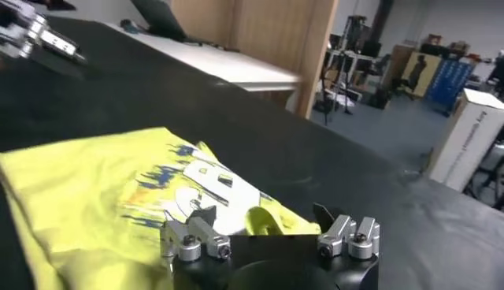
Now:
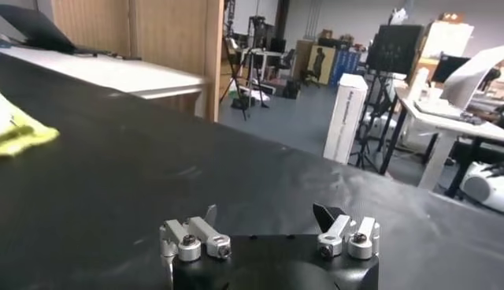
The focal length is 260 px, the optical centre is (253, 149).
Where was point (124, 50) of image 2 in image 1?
[224, 41]
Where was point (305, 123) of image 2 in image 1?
[393, 137]
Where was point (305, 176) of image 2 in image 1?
[446, 214]
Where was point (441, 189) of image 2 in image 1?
out of view
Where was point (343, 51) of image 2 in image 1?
[452, 61]
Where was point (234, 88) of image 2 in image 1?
[318, 90]
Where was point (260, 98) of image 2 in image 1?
[344, 104]
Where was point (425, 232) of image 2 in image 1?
out of view
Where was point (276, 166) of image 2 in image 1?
[404, 194]
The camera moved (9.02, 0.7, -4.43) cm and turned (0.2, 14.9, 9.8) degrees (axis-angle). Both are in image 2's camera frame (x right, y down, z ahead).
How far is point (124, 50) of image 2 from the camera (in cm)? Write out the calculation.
Match in image 1: (224, 41)
Lens distortion: small
With the camera's turn undone = (224, 41) rotated by (-0.2, -14.9, -9.8) degrees = (132, 47)
Disparity in x = 132 - 124 = 8 px, too small to triangulate
Estimated depth ≈ 218.8 cm
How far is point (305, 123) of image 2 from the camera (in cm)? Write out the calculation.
Match in image 1: (393, 137)
Lens distortion: small
With the camera's turn undone = (393, 137) rotated by (-0.2, -14.9, -9.8) degrees = (312, 123)
Disparity in x = 312 - 305 = 7 px, too small to triangulate
Estimated depth ≈ 375.6 cm
